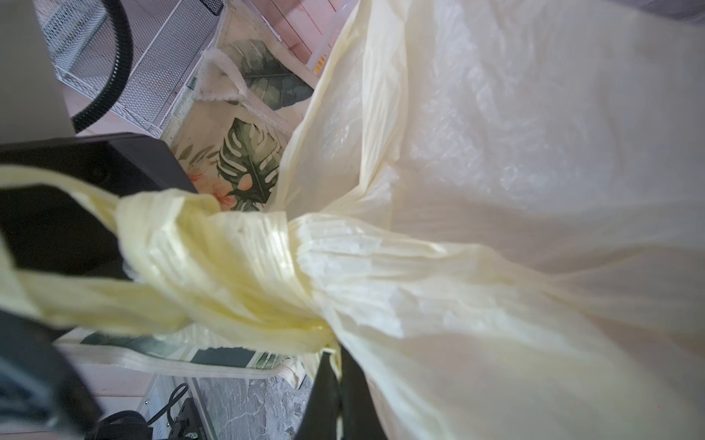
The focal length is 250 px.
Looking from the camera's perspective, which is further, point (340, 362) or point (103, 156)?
point (103, 156)

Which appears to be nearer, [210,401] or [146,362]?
[146,362]

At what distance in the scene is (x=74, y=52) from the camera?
0.394 meters

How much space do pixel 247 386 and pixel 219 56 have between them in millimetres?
405

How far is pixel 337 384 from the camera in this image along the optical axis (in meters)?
0.071

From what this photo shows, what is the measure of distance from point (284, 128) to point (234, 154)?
46 mm

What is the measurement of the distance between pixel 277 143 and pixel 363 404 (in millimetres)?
199

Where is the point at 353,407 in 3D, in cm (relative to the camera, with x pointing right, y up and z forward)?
(0.5, -4.6, 6.3)

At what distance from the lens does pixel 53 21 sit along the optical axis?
37.7 centimetres

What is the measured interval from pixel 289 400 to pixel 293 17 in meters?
0.698

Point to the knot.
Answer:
(228, 259)

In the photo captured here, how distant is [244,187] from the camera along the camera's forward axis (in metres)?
0.213

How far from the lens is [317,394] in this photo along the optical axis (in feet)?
0.222

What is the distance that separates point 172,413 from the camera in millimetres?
455

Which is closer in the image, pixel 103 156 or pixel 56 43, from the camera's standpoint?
pixel 103 156

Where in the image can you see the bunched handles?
[96,301]

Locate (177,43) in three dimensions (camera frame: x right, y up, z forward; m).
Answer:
(-0.296, 0.304, 0.462)

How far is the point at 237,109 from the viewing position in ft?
0.620

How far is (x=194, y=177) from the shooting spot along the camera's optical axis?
0.188m
